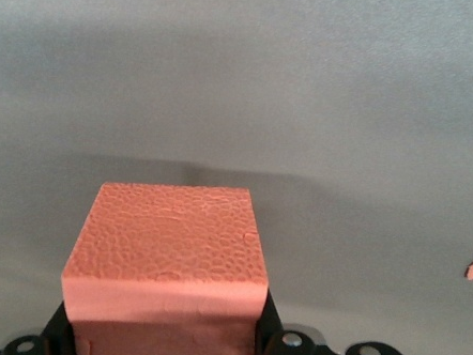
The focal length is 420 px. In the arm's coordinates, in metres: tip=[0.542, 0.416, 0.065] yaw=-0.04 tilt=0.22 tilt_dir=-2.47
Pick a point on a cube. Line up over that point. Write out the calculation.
Cube: pixel (163, 293)
Where the gripper would land: (170, 300)
Error right in the image ≈ 0.007 m
Error up in the image ≈ 0.026 m
Image right, in the arm's axes = (cos(yaw), sin(yaw)) = (cos(-0.04), sin(-0.04)) = (0.999, -0.040)
Image up, in the arm's axes = (-sin(yaw), cos(yaw)) = (0.040, 0.999)
Move = error right × image right + error up × image up = 0.007 × (0.999, -0.040) + 0.026 × (0.040, 0.999) = (0.008, 0.026) m
New position = tip + move = (0.542, 0.416) + (0.008, 0.026) = (0.550, 0.442) m
Distance to move = √(0.008² + 0.026²) = 0.027 m
Lined up before the move (within 0.02 m)? 0.027 ≥ 0.02, so no
